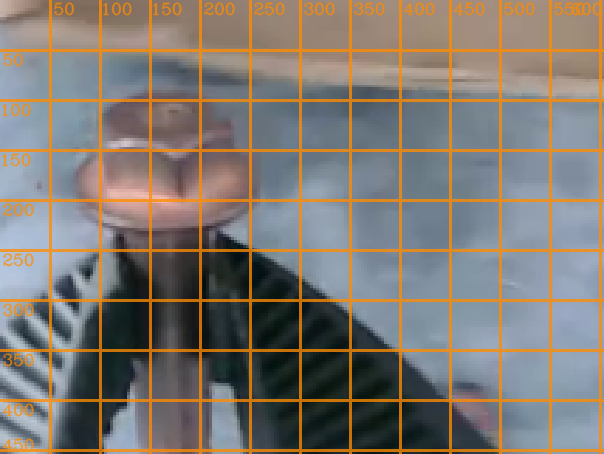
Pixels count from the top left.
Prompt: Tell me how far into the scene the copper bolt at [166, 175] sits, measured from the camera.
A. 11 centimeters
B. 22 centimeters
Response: A

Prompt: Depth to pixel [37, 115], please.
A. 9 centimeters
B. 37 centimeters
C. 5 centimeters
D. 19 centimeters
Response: D

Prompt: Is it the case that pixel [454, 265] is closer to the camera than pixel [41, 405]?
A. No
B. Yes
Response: A

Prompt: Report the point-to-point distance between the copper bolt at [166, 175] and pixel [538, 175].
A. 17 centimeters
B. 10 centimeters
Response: B

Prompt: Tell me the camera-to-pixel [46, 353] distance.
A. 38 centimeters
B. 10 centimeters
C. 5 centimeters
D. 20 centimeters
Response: B

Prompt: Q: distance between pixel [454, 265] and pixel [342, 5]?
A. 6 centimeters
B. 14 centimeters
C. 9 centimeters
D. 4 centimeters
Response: A

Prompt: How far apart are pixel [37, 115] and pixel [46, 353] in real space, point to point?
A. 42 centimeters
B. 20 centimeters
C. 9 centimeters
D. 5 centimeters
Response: C

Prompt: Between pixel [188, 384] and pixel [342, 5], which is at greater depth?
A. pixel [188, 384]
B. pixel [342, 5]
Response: B

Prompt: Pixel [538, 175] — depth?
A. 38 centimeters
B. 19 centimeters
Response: B

